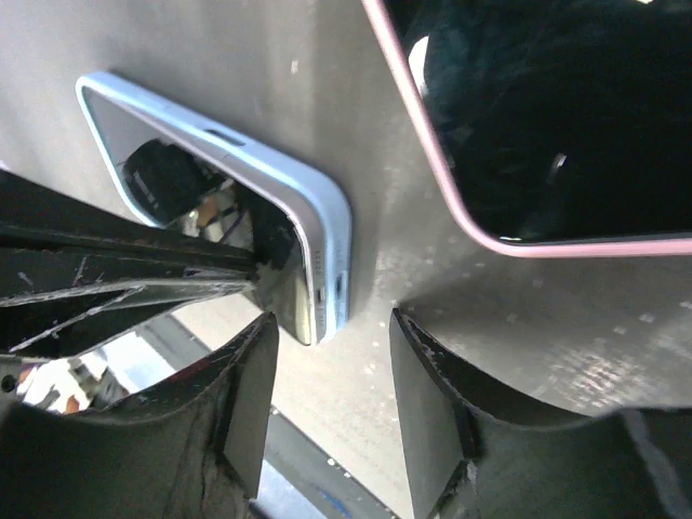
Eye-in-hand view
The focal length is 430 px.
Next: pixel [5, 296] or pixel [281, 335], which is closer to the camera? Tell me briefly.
Closer: pixel [5, 296]
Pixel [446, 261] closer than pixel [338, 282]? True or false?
True.
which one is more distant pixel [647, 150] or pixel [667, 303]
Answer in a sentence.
Pixel [667, 303] is deeper.
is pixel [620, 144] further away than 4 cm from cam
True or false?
True.
